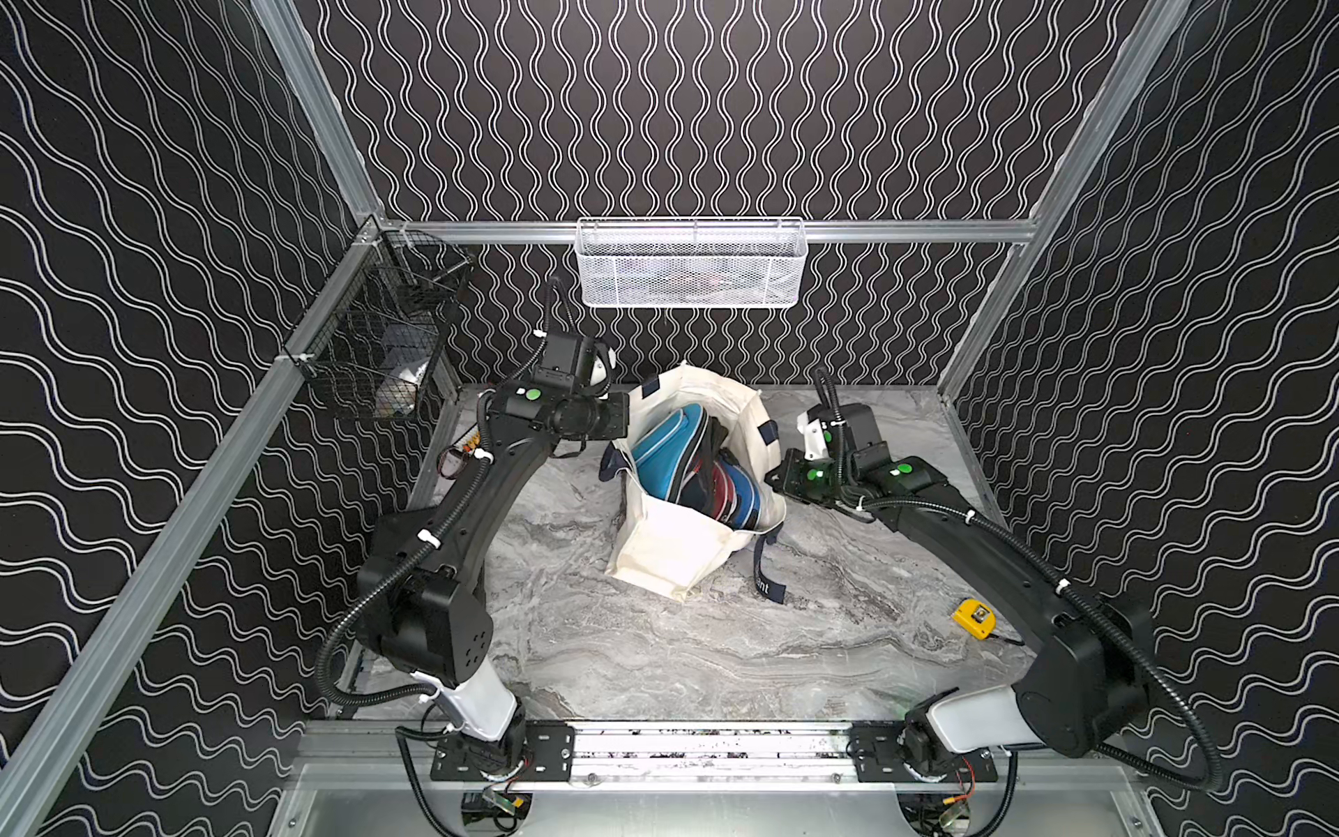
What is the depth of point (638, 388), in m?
0.84
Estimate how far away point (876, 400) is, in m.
1.21
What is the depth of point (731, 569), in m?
0.94
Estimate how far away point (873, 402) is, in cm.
120.3
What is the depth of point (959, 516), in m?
0.53
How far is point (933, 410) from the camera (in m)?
1.19
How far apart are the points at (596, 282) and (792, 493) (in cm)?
48.9
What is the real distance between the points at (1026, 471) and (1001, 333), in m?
0.30
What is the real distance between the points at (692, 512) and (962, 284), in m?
0.77
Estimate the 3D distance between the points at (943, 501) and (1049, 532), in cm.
54.6
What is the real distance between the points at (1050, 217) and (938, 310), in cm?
24.6
